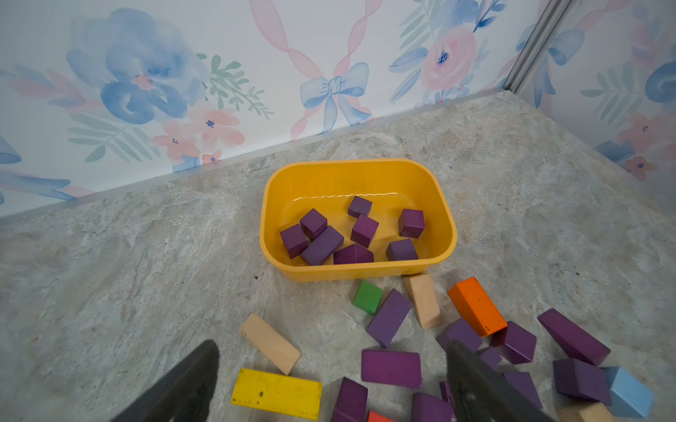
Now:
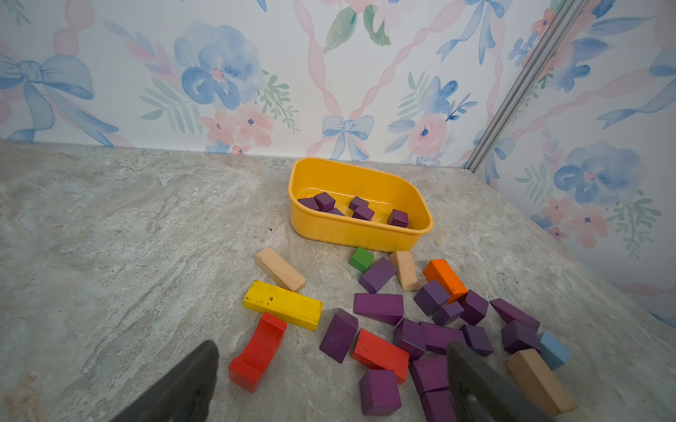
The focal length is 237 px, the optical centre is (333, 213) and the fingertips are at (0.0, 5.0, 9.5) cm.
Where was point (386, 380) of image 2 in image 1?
out of view
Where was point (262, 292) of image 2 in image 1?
[250, 386]
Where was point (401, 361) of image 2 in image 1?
out of view
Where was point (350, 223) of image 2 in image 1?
[343, 269]
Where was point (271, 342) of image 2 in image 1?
out of view
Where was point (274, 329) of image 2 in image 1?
out of view
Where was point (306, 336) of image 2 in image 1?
out of view
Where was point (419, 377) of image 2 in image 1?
out of view
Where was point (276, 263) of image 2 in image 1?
[263, 336]
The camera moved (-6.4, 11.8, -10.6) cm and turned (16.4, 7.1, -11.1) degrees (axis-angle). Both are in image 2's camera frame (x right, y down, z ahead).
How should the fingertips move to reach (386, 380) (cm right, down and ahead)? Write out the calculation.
Same point in image 1: out of view, so can't triangulate
Depth by eye ~ 23.1 cm
Right of the camera ~ 5.2 cm
Down from the camera ~ 15.2 cm
Offset = (right, down, depth) - fingertips = (5.2, 15.2, 23.1) - (0.0, 5.0, 9.5) = (5.2, 10.2, 13.6) cm
Between the fingers? no
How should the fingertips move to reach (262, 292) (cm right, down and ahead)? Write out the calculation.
Same point in image 1: (250, 386)
Lens distortion: small
Without the rotation = (250, 386) rotated by (-16.4, -7.1, 11.1) degrees = (127, 509)
Shift in y = 509 - 292 = 217 px
Pixels from centre = 509 - 213 = 296 px
Depth = (focal length * move down - pixels from centre * move ahead) / shift = (237 * 11.8 - 296 * (-10.6)) / 217 = (2796.6 - (-3137.6)) / 217 = 5934.2 / 217 = 27.3 cm
Right of the camera ~ -8.2 cm
Down from the camera ~ 8.4 cm
Offset = (right, down, depth) - fingertips = (-8.2, 8.4, 27.3) - (0.0, 5.0, 9.5) = (-8.2, 3.4, 17.8) cm
Between the fingers? no
